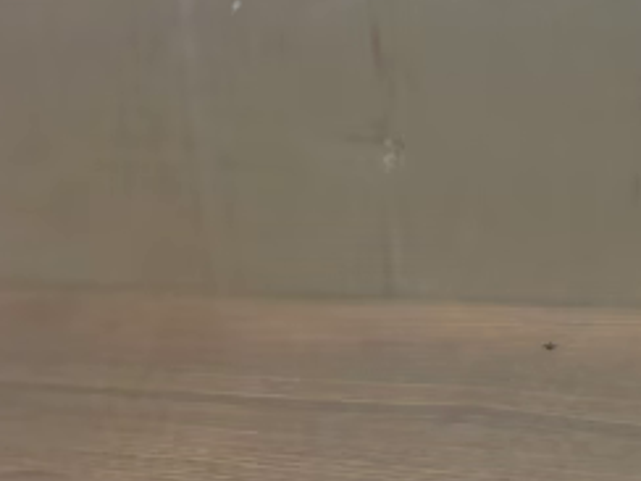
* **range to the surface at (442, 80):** 0.590 m
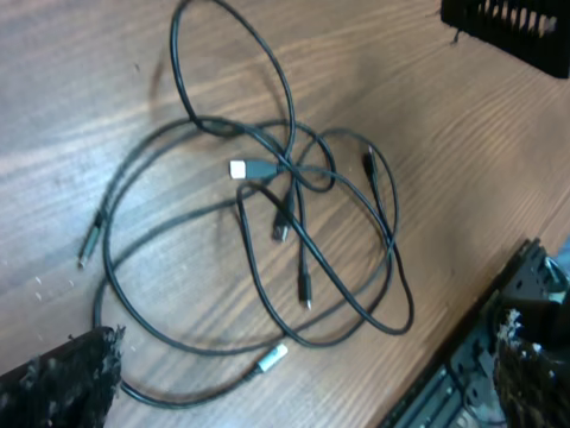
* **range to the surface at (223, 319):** 0.324 m
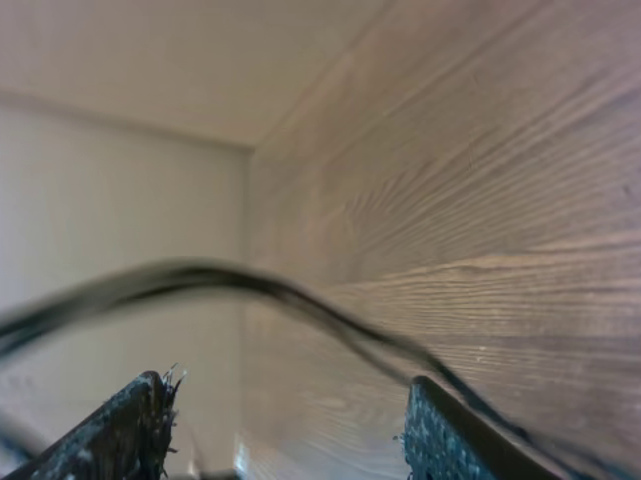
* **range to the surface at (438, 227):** 0.472 m
